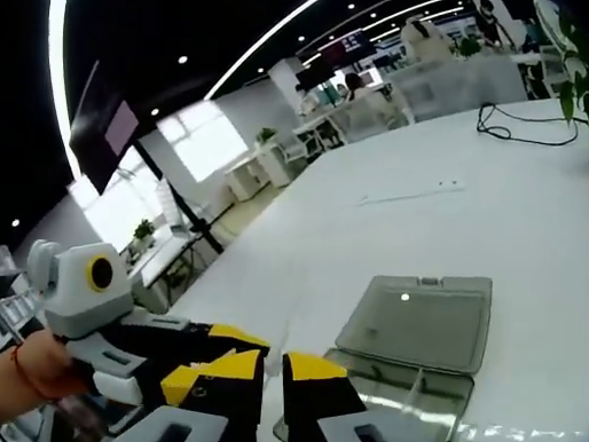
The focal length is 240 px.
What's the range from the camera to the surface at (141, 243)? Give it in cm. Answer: 268
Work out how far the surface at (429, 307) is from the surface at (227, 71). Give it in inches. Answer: 224
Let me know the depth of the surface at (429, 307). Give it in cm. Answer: 23
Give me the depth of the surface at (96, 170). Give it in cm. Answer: 82
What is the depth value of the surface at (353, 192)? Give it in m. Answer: 0.66
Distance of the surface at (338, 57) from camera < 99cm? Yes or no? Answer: No
